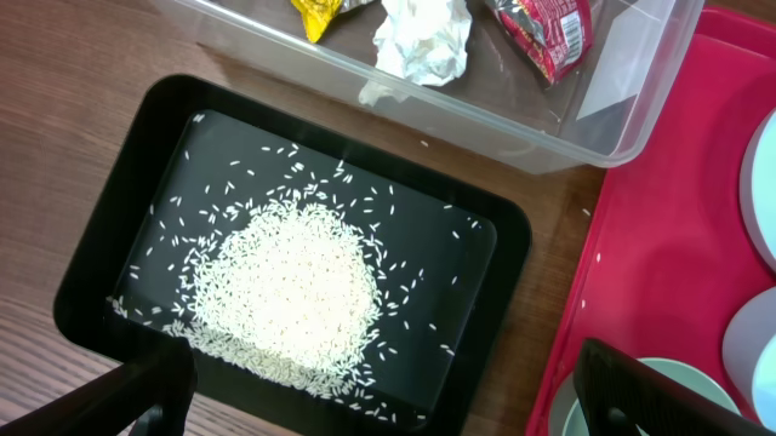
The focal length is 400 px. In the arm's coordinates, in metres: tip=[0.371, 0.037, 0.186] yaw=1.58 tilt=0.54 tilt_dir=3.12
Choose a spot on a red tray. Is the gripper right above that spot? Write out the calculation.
Red tray: at (672, 271)
Where the gripper would land: (381, 288)
Gap right in the image ≈ 0.219 m
Gap up in the image ≈ 0.013 m
Image right, in the arm's axes = (cos(yaw), sin(yaw)) = (cos(1.58), sin(1.58)) = (-0.009, 1.000)
Image up, in the arm's axes = (-sin(yaw), cos(yaw)) = (-1.000, -0.009)
Move = gap right · image right + gap up · image up = 0.219 · (-0.009, 1.000) + 0.013 · (-1.000, -0.009) = (-0.015, 0.219) m
Target = tip + move = (0.371, 0.037) + (-0.015, 0.219) = (0.356, 0.256) m
Length of the move = √((-0.015)² + 0.219²) = 0.220 m
Lined up (within 0.02 m)? 0.220 ≥ 0.02, so no
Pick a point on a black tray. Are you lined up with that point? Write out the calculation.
Black tray: at (427, 388)
Where the gripper would land: (381, 288)
Gap right in the image ≈ 0.033 m
Gap up in the image ≈ -0.072 m
Image right, in the arm's axes = (cos(yaw), sin(yaw)) = (cos(1.58), sin(1.58)) = (-0.009, 1.000)
Image up, in the arm's axes = (-sin(yaw), cos(yaw)) = (-1.000, -0.009)
Move = gap right · image right + gap up · image up = 0.033 · (-0.009, 1.000) + (-0.072) · (-1.000, -0.009) = (0.072, 0.034) m
Target = tip + move = (0.371, 0.037) + (0.072, 0.034) = (0.443, 0.071) m
Length of the move = √(0.072² + 0.034²) = 0.080 m
Lined up (within 0.02 m)? 0.080 ≥ 0.02, so no
